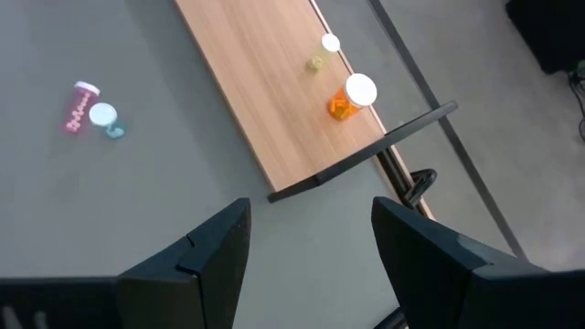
1. Swiping on a touchscreen showing this image from the pink bottle at <86, 91> straight over to the orange bottle at <356, 95>, would the swipe go right or left?
right
2. If a gripper meant to grasp the leftmost of the orange bottle at <356, 95> or the pink bottle at <86, 91> in the image slipped onto the other one, which did it end up grasping?
the orange bottle
